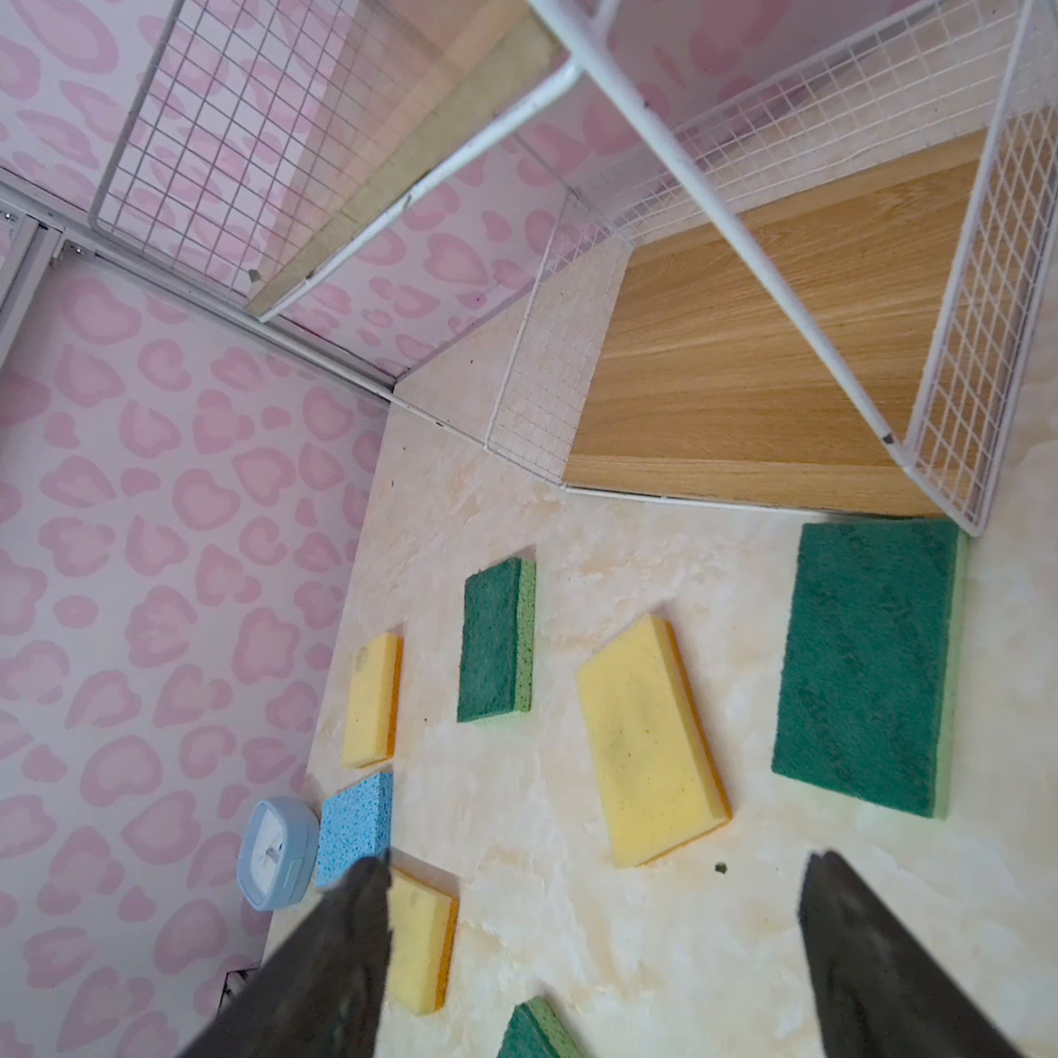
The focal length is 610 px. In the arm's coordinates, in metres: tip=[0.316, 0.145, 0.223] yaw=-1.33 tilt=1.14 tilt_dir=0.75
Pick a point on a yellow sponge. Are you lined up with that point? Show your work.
Yellow sponge: pixel (660, 786)
Spot straight below the gripper: (1000, 866)
Offset right in the picture: about -0.146 m
Offset up in the picture: about 0.036 m
Picture right, in the arm's axes = (cos(yaw), sin(yaw)) = (cos(-1.33), sin(-1.33)) = (0.238, -0.971)
Picture up, in the arm's axes = (-sin(yaw), cos(yaw)) = (0.971, 0.238)
Move = offset right * picture right + offset up * picture up = -0.146 * (0.238, -0.971) + 0.036 * (0.971, 0.238) = (0.000, 0.150) m
Goal = tip + move = (0.316, 0.145) + (0.000, 0.150) = (0.316, 0.295) m
Distance to move = sqrt(0.000^2 + 0.150^2) = 0.150 m
Lined up (within 0.02 m)? 0.150 >= 0.02, so no
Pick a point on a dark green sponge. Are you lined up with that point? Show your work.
Dark green sponge: pixel (497, 591)
Spot straight below the gripper: (1000, 866)
Offset right in the picture: about -0.302 m
Offset up in the picture: about 0.183 m
Picture right, in the arm's axes = (cos(yaw), sin(yaw)) = (cos(-1.33), sin(-1.33)) = (0.238, -0.971)
Picture up, in the arm's axes = (-sin(yaw), cos(yaw)) = (0.971, 0.238)
Move = offset right * picture right + offset up * picture up = -0.302 * (0.238, -0.971) + 0.183 * (0.971, 0.238) = (0.106, 0.337) m
Goal = tip + move = (0.316, 0.145) + (0.106, 0.337) = (0.422, 0.482) m
Distance to move = sqrt(0.106^2 + 0.337^2) = 0.353 m
Lined up (within 0.02 m)? 0.353 >= 0.02, so no
